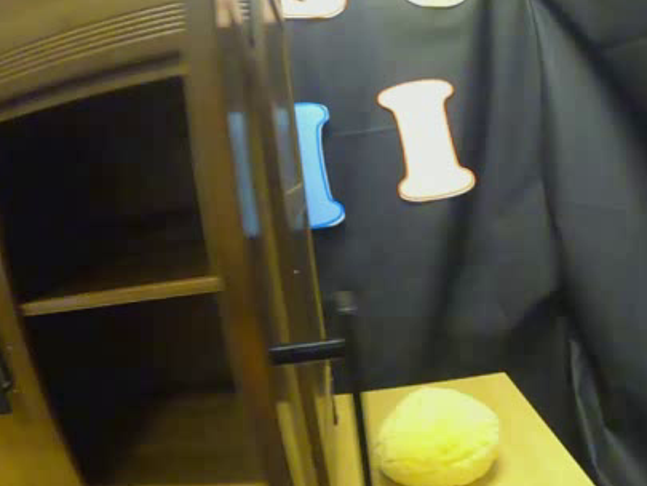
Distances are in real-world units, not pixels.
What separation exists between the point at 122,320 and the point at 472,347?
30.09 inches

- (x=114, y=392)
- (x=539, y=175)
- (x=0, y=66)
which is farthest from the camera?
(x=539, y=175)

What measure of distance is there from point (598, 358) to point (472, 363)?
0.314 m

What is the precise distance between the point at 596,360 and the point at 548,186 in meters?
0.427

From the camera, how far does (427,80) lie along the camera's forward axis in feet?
3.583

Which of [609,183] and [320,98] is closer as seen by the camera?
[609,183]

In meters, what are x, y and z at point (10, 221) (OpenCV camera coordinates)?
(-0.329, -0.038, 0.469)

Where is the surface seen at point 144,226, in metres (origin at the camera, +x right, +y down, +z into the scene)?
(-0.277, -0.036, 0.765)

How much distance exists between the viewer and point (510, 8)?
3.452ft

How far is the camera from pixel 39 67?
1.334ft

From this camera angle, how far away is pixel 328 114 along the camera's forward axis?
1.091 m

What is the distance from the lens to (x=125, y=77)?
421 mm

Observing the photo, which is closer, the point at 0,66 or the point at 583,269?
the point at 0,66

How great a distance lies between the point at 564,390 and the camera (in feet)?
3.240

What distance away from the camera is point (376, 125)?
1097 mm

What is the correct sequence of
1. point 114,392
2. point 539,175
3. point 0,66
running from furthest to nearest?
point 539,175 > point 114,392 > point 0,66

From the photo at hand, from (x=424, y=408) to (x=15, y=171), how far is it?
1.955 ft

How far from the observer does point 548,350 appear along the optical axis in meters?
1.040

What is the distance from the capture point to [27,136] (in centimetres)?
53.2

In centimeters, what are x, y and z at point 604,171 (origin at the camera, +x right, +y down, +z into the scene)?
(53.3, -17.3, 87.5)

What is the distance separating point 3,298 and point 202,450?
36.1 centimetres

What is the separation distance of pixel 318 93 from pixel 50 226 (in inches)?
27.40
